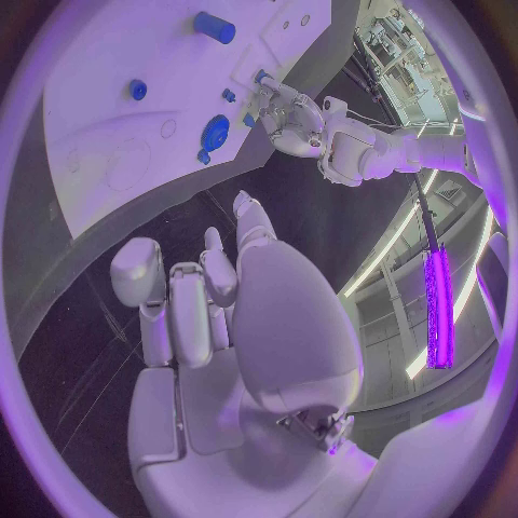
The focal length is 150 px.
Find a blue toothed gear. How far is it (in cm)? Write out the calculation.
Position in the image: (215, 134)
Opposite edges: (207, 150), (224, 116)
Size in the image = √((224 - 207)² + (150 - 116)²) = 38 px
Physical size ≈ 5.7 cm
Distance from the camera = focal length × physical size / size in the image = 150 × 5.7 / 38 = 22.5 cm
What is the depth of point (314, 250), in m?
1.10
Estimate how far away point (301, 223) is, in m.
1.04
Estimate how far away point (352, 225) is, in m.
0.98
